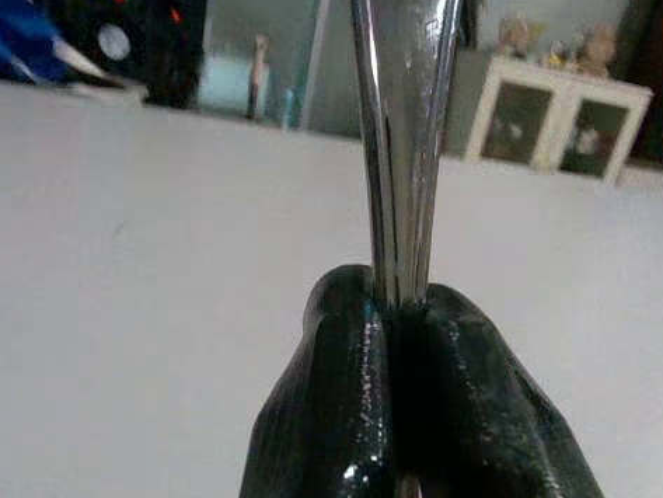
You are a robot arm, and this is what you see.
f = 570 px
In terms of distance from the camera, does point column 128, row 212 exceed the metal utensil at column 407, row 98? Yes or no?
Yes
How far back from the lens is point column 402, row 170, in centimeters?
7.9 centimeters
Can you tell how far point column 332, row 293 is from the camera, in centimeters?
8.3 centimeters
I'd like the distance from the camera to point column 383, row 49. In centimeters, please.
8.0 centimeters
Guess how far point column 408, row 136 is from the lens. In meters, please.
0.079 meters
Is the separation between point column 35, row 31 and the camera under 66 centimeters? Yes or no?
No
